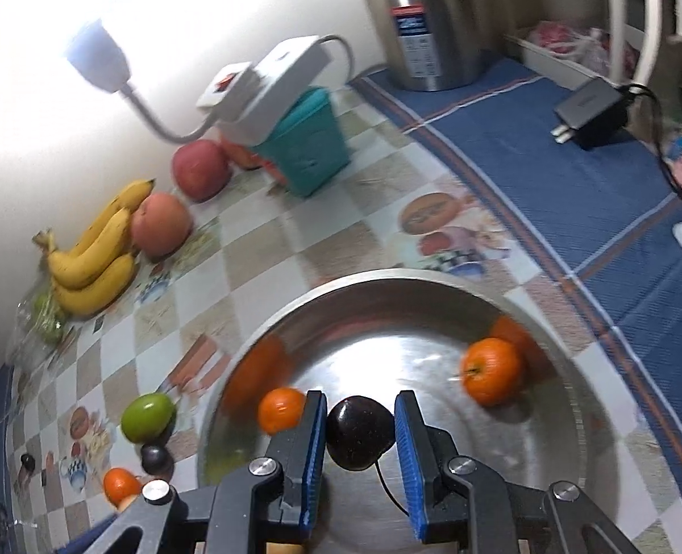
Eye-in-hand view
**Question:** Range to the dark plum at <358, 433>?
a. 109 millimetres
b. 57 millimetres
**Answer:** a.

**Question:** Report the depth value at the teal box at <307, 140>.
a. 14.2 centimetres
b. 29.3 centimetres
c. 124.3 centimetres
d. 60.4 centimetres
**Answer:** b.

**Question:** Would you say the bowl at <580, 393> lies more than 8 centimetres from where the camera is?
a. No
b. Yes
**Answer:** b.

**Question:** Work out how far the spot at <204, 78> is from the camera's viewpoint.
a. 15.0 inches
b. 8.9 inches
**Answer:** a.

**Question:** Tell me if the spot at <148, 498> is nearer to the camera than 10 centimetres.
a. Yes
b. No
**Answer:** a.

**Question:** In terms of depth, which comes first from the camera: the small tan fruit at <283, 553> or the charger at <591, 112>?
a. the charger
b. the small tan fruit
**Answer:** b.

